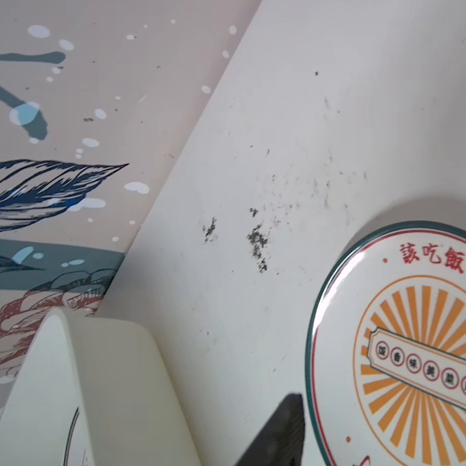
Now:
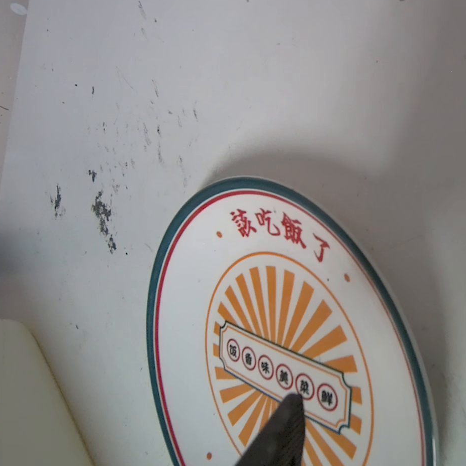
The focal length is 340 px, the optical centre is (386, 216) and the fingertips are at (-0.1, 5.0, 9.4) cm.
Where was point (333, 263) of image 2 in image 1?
out of view
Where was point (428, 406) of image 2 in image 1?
out of view
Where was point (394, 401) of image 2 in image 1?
out of view
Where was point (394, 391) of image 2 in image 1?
out of view
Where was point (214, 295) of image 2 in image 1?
[369, 307]
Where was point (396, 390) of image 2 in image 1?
out of view
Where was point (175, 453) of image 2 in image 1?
[320, 436]
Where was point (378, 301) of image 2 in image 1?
out of view
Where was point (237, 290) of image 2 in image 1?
[391, 303]
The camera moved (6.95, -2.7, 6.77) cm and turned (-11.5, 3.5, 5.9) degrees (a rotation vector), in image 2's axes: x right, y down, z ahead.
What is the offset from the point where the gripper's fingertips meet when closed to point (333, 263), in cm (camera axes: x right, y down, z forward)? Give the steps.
Same point in image 1: out of view, so can't triangulate
Depth by eye ≈ 13.7 cm
Right of the camera = (x - centre x) * depth / focal length = (333 - 386) * 13.7 / 340 = -2.1 cm
Down from the camera = (y - centre y) * depth / focal length = (263 - 216) * 13.7 / 340 = 1.9 cm
From the fingertips = (right, down, depth) - fingertips = (-2.1, 1.9, 13.7) - (-0.1, 5.0, 9.4) = (-2.0, -3.1, 4.3) cm
Is that point where the fingertips would close? no
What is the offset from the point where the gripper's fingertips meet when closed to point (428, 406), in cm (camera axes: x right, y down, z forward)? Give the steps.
Same point in image 1: out of view, so can't triangulate
Depth by eye ≈ 11.6 cm
Right of the camera ≈ 1.4 cm
Down from the camera ≈ 6.1 cm
From the fingertips = (right, down, depth) - fingertips = (1.4, 6.1, 11.6) - (-0.1, 5.0, 9.4) = (1.5, 1.1, 2.2) cm
Is that point where the fingertips would close? no
